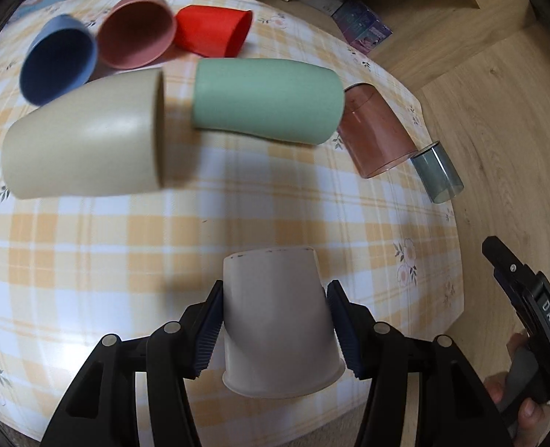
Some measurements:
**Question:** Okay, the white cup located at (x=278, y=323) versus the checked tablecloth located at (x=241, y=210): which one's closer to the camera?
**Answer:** the white cup

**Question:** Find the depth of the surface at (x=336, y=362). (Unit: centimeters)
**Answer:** around 8.8 cm

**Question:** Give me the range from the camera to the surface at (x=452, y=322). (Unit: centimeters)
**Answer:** around 30.7 cm

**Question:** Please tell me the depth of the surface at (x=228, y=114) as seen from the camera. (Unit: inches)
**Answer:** around 5.4 in

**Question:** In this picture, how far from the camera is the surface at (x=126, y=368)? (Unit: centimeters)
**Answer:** around 5.7 cm

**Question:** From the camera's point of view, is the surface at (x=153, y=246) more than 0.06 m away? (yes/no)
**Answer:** yes

